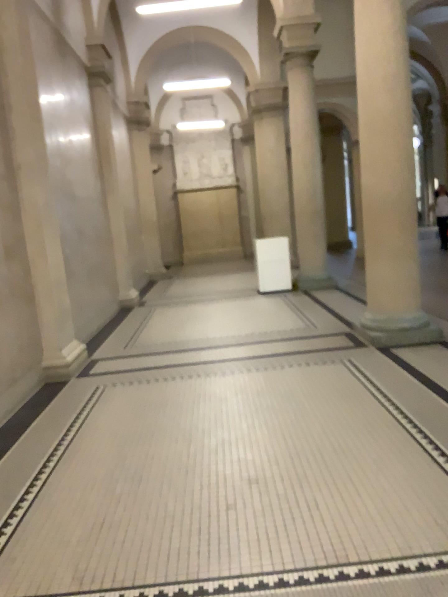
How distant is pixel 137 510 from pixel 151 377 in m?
2.25

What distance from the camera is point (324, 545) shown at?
217 cm

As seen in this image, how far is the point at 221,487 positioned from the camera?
8.96ft

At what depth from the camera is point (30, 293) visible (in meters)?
4.83

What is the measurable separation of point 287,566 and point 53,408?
2.73 meters

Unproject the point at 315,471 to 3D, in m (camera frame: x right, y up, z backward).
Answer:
(0.50, -0.97, -2.80)

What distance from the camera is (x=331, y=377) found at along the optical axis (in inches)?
170

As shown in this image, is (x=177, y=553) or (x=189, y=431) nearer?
(x=177, y=553)

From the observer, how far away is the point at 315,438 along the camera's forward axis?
3203mm

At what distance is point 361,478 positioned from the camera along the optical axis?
8.78 feet

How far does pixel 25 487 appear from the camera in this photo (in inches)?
115

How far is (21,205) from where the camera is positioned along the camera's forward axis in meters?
4.80

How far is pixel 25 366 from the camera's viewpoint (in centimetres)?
461

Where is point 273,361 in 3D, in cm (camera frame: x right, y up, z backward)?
(47, -63, -495)

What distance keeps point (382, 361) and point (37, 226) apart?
3.55 m

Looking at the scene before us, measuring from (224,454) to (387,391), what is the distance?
1.48m

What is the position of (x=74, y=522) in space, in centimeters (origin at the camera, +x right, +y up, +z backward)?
(-75, -113, -253)

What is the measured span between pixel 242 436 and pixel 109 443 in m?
0.90

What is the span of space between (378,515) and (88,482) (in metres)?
1.60
